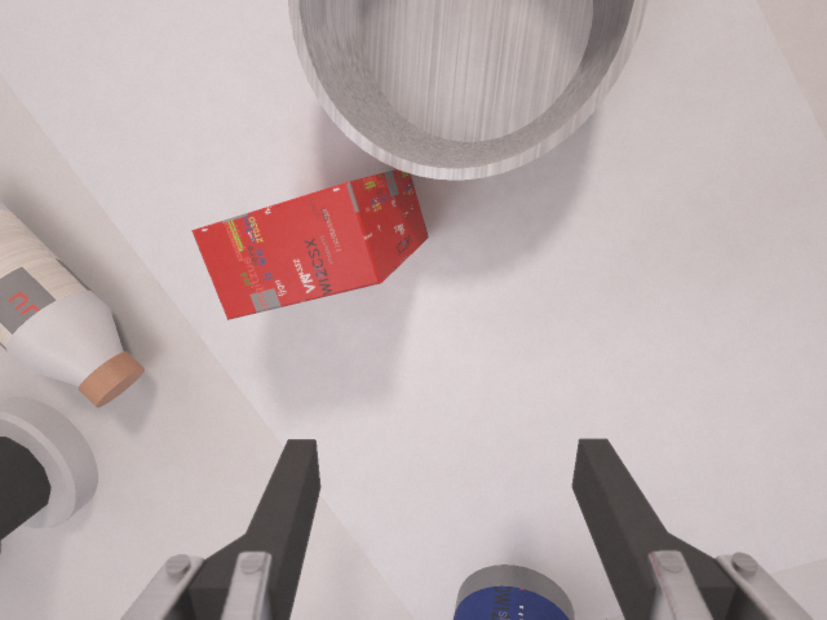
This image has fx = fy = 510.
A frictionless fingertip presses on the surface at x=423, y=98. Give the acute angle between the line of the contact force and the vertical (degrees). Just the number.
0
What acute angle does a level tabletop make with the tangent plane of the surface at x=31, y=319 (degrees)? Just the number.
35
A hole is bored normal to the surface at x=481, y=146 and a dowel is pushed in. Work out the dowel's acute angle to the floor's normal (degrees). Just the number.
71
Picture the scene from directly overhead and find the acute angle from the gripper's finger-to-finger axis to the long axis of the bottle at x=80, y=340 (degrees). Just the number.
45
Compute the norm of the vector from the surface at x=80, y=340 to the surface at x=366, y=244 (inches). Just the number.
7
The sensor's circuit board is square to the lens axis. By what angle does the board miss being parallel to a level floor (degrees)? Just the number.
23
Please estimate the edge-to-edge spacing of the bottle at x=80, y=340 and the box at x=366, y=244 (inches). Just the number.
4
